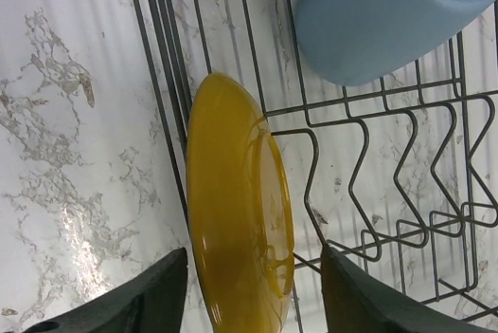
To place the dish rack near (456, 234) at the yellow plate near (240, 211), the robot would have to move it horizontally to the left in the image.
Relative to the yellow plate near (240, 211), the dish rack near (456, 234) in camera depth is farther.
